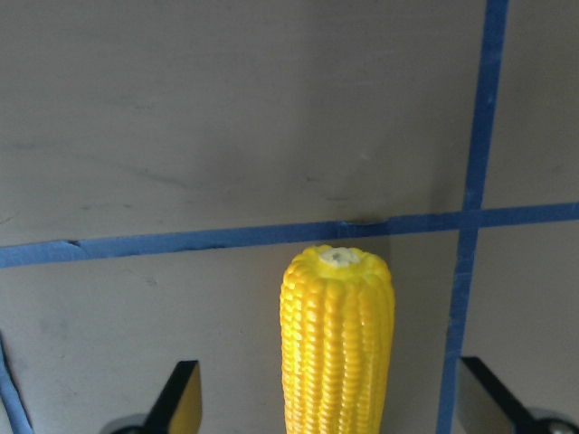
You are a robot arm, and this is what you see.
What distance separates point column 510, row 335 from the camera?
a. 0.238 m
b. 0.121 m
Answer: a.
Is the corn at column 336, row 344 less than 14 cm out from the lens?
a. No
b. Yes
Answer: a.
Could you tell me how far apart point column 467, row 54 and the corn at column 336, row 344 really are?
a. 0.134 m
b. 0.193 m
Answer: a.
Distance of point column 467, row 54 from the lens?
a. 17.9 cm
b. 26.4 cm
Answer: a.
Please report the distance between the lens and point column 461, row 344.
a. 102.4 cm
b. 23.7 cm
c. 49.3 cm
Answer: b.
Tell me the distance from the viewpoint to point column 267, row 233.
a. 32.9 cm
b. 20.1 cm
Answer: b.
